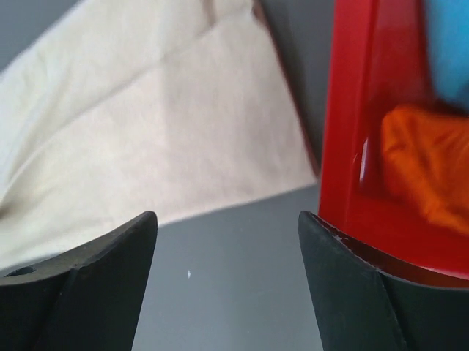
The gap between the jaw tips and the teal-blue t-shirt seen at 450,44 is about 145 millimetres.
